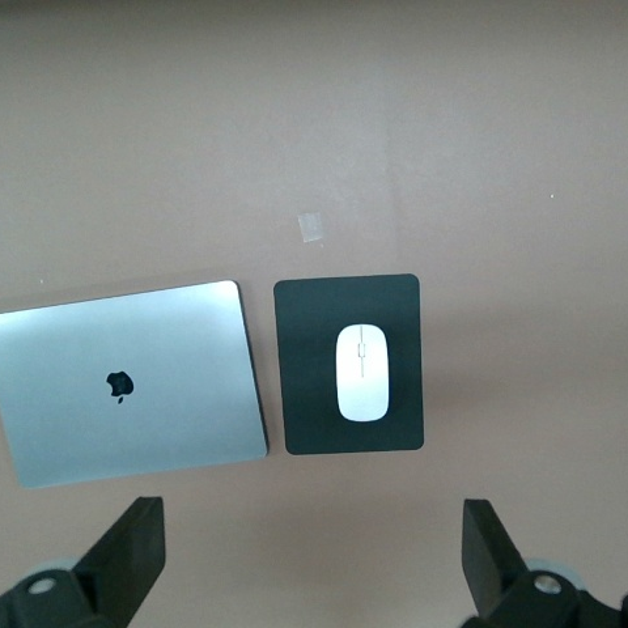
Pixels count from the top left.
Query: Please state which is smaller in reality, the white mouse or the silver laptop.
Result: The white mouse.
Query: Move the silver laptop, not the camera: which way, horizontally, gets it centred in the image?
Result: Right.
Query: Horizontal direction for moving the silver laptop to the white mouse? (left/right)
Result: Right.
